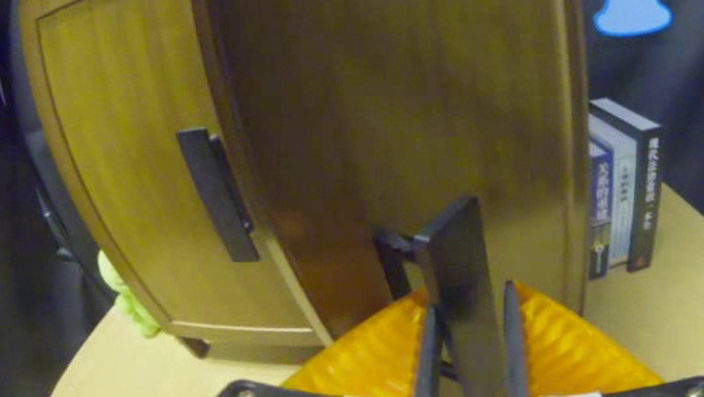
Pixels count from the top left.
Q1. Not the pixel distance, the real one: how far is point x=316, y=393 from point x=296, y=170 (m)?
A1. 0.069 m

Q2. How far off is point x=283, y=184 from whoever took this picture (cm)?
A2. 11.9 cm

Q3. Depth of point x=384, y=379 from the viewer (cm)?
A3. 9.6 cm

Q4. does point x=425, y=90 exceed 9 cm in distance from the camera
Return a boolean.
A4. true

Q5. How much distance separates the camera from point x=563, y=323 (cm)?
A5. 10.7 cm

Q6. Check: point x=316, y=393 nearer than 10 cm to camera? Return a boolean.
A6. true

